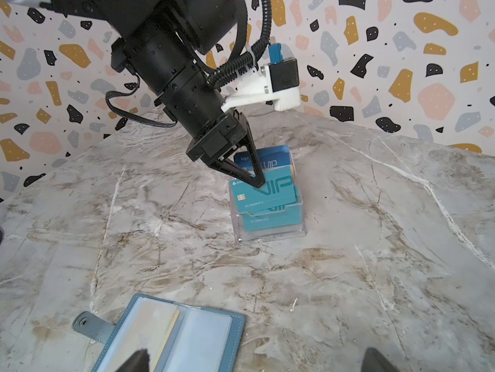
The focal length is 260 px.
To slide the tan card at (153, 327) toward the centre of the photo, which side of it should you push on, left or right?
=> left
If a scanner bar swept this photo starting at its right side, which would it pass over later, the tan card at (153, 327) or the teal card at (272, 187)?
=> the tan card
